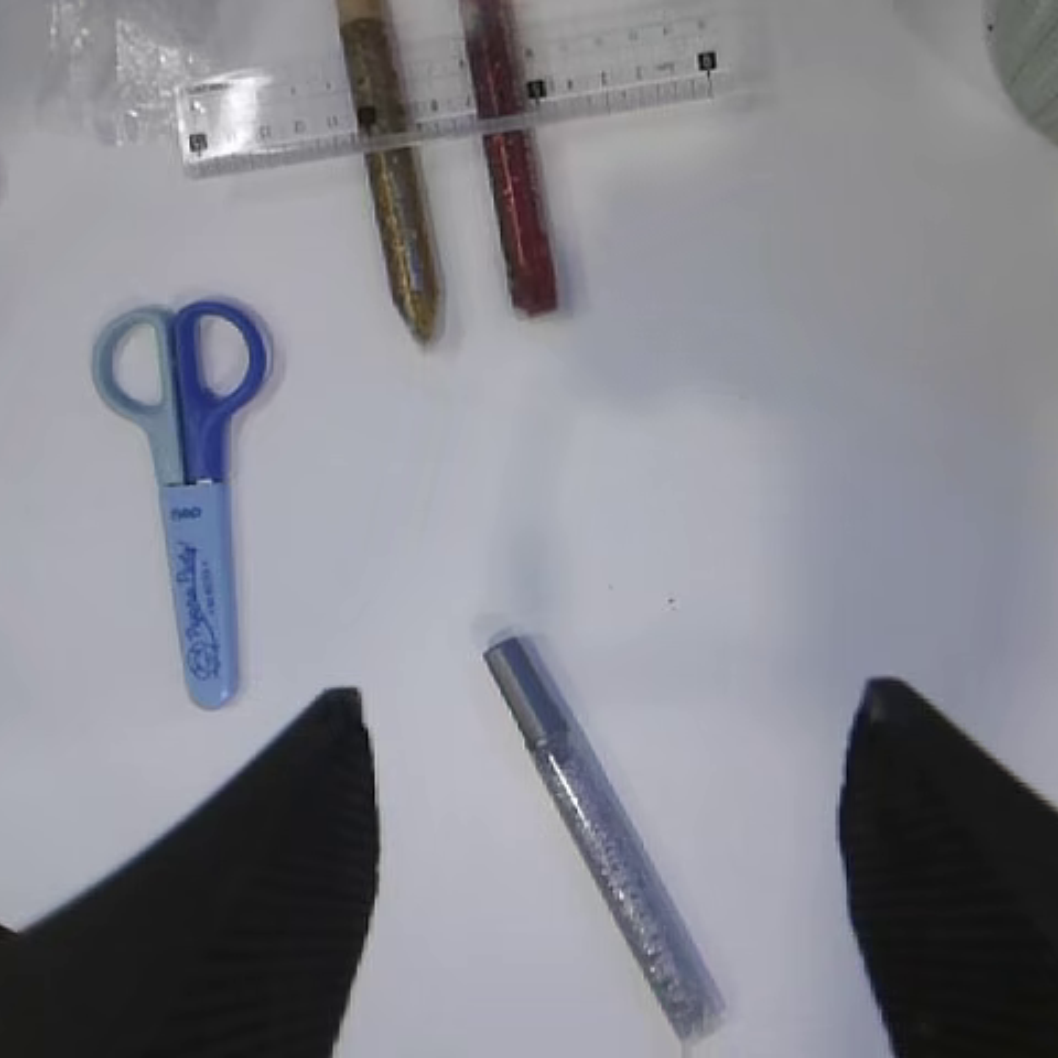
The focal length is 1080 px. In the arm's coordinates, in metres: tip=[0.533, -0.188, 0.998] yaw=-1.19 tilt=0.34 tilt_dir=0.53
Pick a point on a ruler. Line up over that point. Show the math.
Ruler: at (455, 100)
Spot straight below the gripper: (626, 514)
Offset right in the picture ≈ -0.051 m
Offset up in the picture ≈ 0.124 m
Picture right, in the arm's axes = (cos(yaw), sin(yaw)) = (cos(-1.19), sin(-1.19)) = (0.372, -0.928)
Picture up, in the arm's axes = (-sin(yaw), cos(yaw)) = (0.928, 0.372)
Move = offset right × picture right + offset up × picture up = -0.051 × (0.372, -0.928) + 0.124 × (0.928, 0.372) = (0.096, 0.093) m
New position = tip + move = (0.533, -0.188) + (0.096, 0.093) = (0.629, -0.095) m
Distance to move = √(0.096² + 0.093²) = 0.134 m
Already lined up (within 0.02 m)? 0.134 ≥ 0.02, so no
